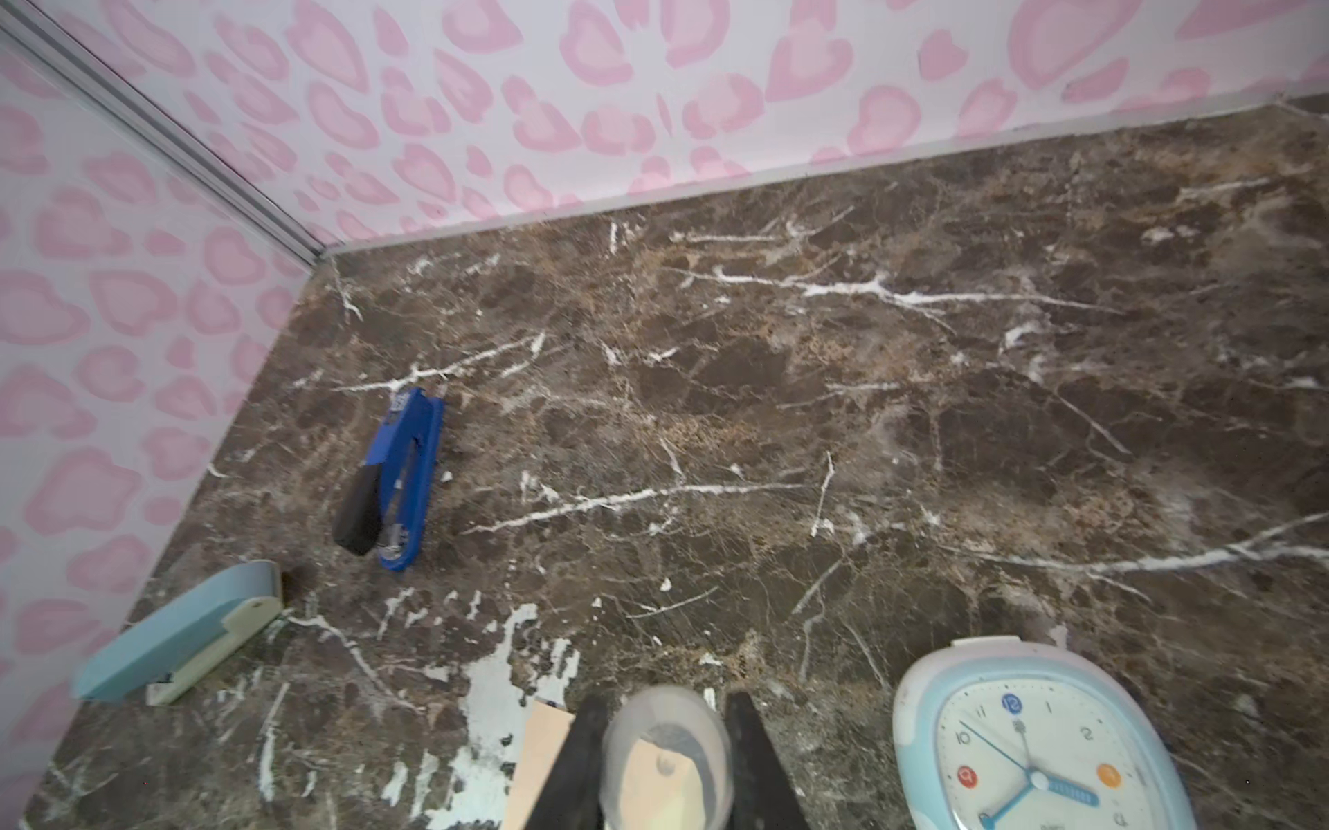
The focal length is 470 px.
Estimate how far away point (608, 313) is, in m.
0.44
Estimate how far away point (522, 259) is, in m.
0.51
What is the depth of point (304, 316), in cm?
61.6
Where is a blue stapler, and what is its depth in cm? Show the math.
Position in the image: (385, 505)
Endpoints: (368, 552), (440, 399)
Apparent span = √((440 − 368)² + (552 − 399)²) = 169 px
True span ≈ 14.5 cm
Depth = focal length × true span / apparent span = 470 × 14.5 / 169 = 40.3 cm
